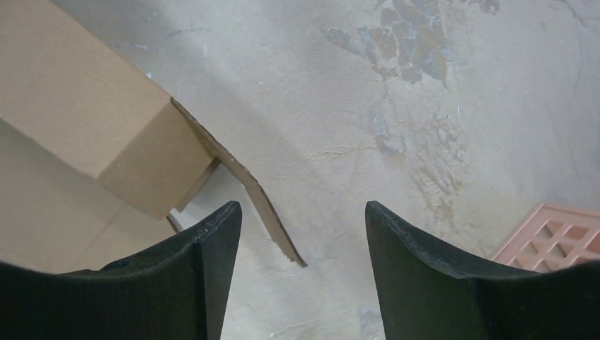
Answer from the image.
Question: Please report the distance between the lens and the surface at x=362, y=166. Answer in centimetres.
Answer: Maybe 26.3cm.

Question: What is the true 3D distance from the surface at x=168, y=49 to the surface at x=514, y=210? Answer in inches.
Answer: That's roughly 13.4in.

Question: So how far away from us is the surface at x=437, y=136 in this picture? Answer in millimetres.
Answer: It's about 277mm away.

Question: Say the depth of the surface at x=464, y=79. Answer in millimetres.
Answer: It's roughly 280mm from the lens.

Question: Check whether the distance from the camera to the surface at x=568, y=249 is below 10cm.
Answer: nope

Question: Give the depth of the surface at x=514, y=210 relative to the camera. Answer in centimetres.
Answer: The surface at x=514, y=210 sits about 30.3cm away.

